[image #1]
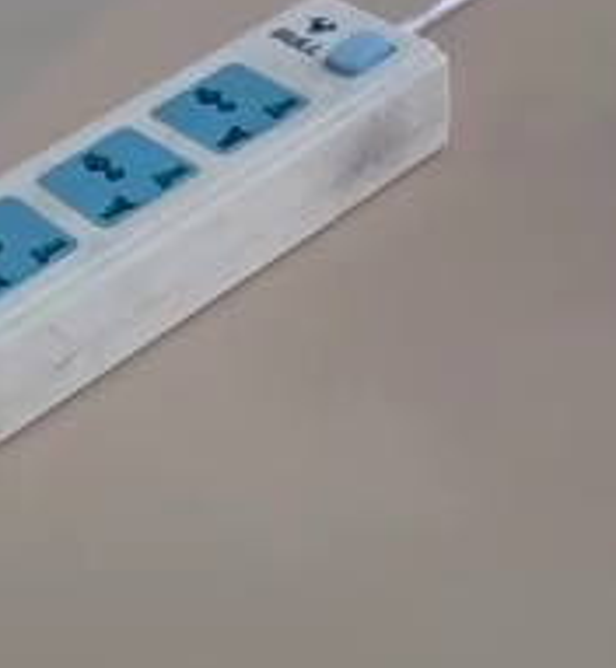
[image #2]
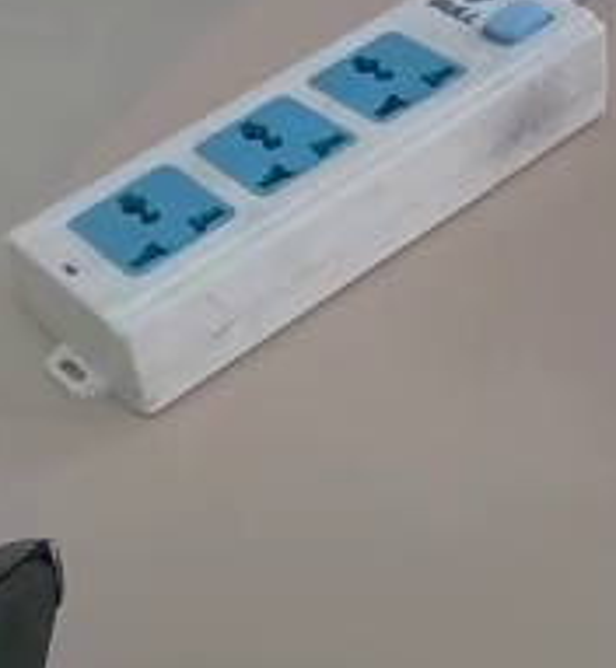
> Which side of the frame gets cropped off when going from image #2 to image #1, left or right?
left
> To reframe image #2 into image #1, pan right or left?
right
